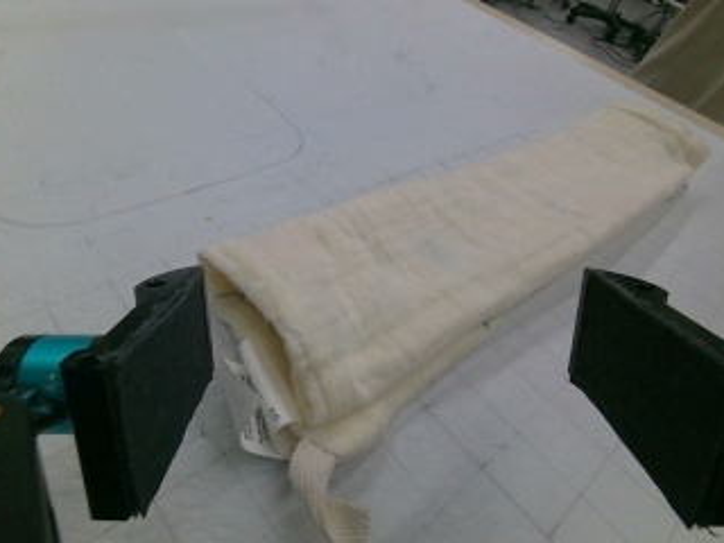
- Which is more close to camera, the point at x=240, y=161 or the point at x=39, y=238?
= point at x=39, y=238
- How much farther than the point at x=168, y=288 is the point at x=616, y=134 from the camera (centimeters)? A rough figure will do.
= 21
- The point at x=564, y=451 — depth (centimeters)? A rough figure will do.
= 16
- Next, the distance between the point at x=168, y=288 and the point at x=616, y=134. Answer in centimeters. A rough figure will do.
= 29
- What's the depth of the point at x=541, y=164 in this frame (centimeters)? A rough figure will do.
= 26
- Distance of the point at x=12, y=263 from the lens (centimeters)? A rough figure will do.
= 16
